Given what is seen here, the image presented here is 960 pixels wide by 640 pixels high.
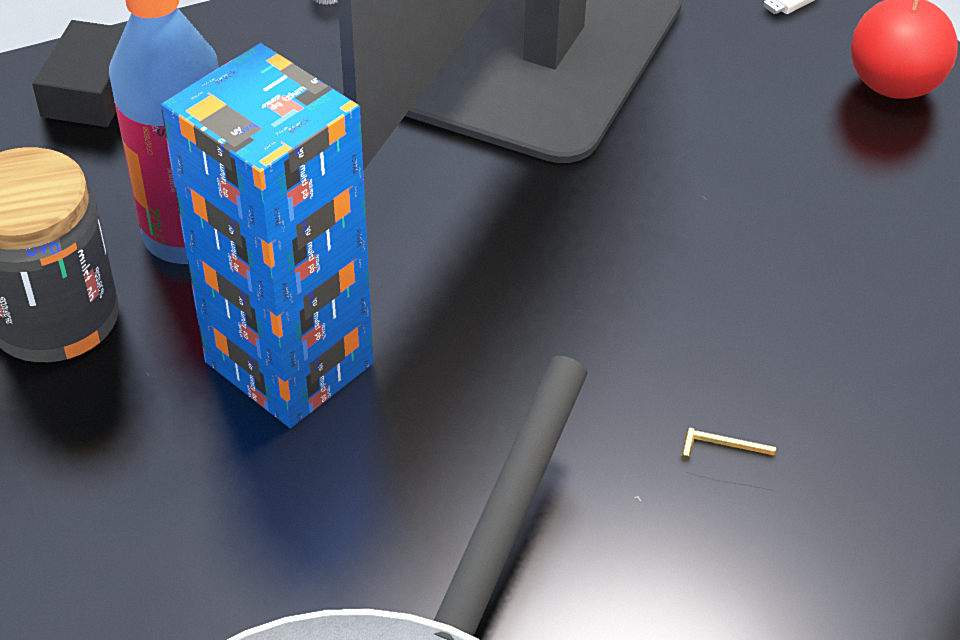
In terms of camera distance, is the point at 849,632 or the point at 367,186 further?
the point at 367,186

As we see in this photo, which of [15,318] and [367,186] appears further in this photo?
[367,186]

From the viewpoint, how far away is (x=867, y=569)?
87.7cm

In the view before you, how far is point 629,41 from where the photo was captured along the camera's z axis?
1.167 meters

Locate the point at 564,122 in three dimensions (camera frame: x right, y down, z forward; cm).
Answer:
(5.8, -13.6, 110.6)

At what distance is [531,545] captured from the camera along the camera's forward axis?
88.5 centimetres

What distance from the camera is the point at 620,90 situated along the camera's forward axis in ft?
3.708

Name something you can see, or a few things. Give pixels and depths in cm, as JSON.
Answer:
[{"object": "box", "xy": [79, 75], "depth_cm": 110.0}]

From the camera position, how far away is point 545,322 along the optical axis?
99.6cm

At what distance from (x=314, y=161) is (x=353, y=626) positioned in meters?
0.235

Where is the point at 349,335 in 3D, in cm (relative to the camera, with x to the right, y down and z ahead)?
(-7.6, 0.9, 93.2)

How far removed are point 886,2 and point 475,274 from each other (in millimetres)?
357

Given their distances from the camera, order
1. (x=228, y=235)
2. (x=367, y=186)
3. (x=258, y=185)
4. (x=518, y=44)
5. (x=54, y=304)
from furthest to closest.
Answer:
1. (x=518, y=44)
2. (x=367, y=186)
3. (x=54, y=304)
4. (x=228, y=235)
5. (x=258, y=185)

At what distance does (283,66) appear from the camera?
83.9 cm

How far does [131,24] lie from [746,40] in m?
0.481

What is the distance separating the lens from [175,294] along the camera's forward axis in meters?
1.007

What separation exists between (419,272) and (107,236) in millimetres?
205

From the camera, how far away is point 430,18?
960 millimetres
